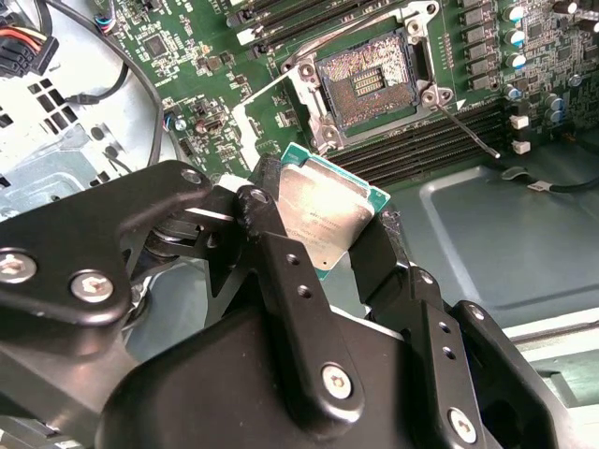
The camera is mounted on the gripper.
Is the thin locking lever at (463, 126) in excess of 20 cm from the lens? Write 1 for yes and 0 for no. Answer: 1
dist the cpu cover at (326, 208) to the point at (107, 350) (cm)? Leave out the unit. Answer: 9.8
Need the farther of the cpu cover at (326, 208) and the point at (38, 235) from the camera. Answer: cpu cover at (326, 208)
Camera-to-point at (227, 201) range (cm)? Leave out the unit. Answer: 11.9
